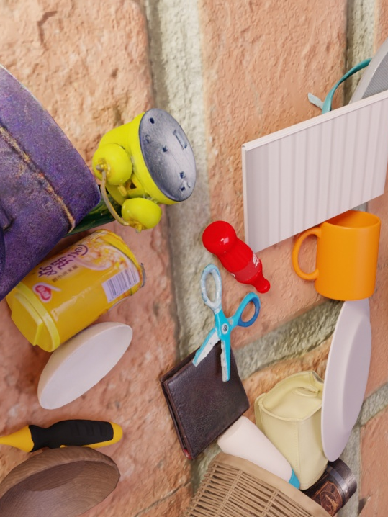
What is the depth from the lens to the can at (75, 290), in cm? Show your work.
Edges: (17, 328), (128, 248)
True size parallel to the image plane ≈ 11.8 cm
Size in the image = √((128 − 17)² + (328 − 248)²) = 137 px
Focal length ≈ 660 px
Distance = focal length × true size / size in the image = 660 × 11.8 / 137 = 56.8 cm
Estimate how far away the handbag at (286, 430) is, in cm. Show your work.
Edges: (293, 373), (300, 489)
True size parallel to the image plane ≈ 15.4 cm
Size in the image = √((300 − 293)² + (489 − 373)²) = 116 px
Distance = focal length × true size / size in the image = 660 × 15.4 / 116 = 87.6 cm
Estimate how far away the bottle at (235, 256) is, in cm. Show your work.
Edges: (207, 226), (269, 290)
True size parallel to the image plane ≈ 9.9 cm
Size in the image = √((269 − 207)² + (290 − 226)²) = 89 px
Distance = focal length × true size / size in the image = 660 × 9.9 / 89 = 73.4 cm
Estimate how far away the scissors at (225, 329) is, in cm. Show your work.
Edges: (258, 297), (221, 379)
True size parallel to the image plane ≈ 10.2 cm
Size in the image = √((258 − 221)² + (379 − 297)²) = 90 px
Distance = focal length × true size / size in the image = 660 × 10.2 / 90 = 74.8 cm
